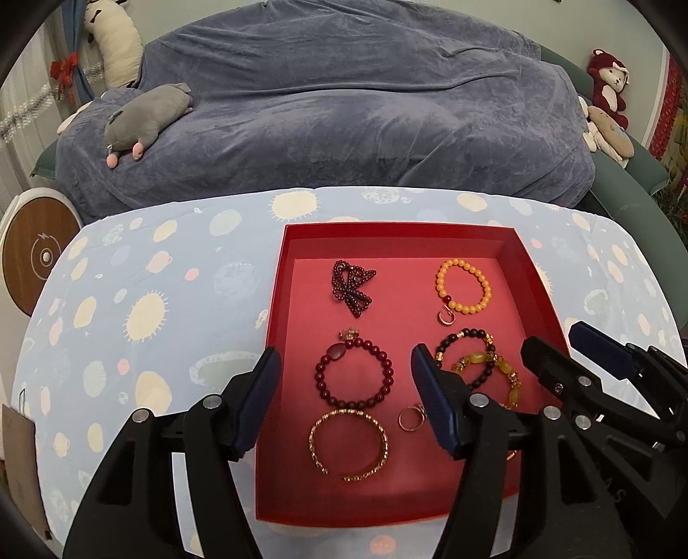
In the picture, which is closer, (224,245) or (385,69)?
(224,245)

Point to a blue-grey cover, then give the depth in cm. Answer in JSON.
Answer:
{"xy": [344, 108], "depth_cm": 69.3}

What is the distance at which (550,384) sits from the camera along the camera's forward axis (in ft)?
0.286

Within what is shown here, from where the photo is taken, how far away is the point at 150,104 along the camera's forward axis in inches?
23.45

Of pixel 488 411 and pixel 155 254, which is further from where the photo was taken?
pixel 155 254

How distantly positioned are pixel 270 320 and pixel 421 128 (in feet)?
2.410

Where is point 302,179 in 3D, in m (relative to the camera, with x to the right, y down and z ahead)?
(-0.123, -0.292, 0.730)

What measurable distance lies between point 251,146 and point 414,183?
49.9 cm

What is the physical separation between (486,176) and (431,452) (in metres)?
0.845

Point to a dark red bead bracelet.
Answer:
[338, 353]

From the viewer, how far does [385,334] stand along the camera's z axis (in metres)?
0.228

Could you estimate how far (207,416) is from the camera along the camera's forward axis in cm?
6.6

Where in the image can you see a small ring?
(447,317)

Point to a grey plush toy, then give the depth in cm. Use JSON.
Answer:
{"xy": [146, 116], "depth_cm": 58.8}

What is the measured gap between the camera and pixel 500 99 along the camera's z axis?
765 millimetres

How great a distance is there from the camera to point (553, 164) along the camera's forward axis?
691mm

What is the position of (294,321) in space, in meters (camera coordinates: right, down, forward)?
(-0.046, 0.038, 0.234)

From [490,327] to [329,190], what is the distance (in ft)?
0.889

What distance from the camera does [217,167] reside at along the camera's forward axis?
0.672 metres

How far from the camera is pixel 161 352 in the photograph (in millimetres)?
209

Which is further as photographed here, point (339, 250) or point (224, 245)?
point (224, 245)

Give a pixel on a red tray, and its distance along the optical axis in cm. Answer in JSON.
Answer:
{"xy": [275, 301], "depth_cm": 19.8}

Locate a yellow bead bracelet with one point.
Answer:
(487, 286)
